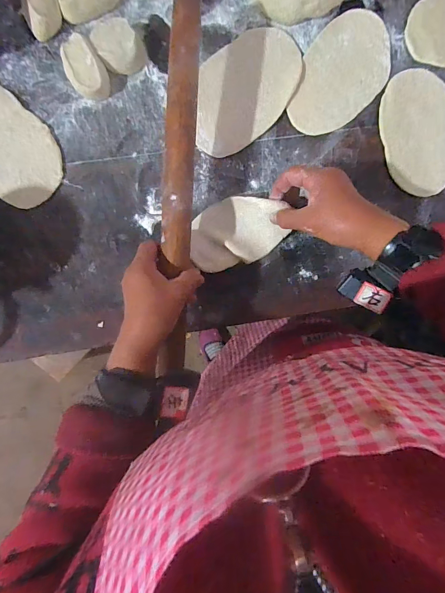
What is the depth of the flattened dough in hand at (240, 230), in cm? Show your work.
Endpoints: (190, 258), (290, 230)
True size ≈ 12.8 cm
Size in the image = sqrt((290 - 190)^2 + (258 - 230)^2) = 104 px
Focal length ≈ 330 px
Distance from the camera = focal length * true size / size in the image = 330 * 12.8 / 104 = 40.6 cm
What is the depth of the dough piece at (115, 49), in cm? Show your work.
Endpoints: (102, 19), (137, 73)
True size ≈ 7.2 cm
Size in the image = sqrt((137 - 102)^2 + (73 - 19)^2) = 64 px
Distance from the camera = focal length * true size / size in the image = 330 * 7.2 / 64 = 37.1 cm
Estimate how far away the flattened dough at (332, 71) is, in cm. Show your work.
Endpoints: (383, 22), (294, 127)
True size ≈ 16.6 cm
Size in the image = sqrt((383 - 294)^2 + (127 - 22)^2) = 138 px
Distance from the camera = focal length * true size / size in the image = 330 * 16.6 / 138 = 39.7 cm
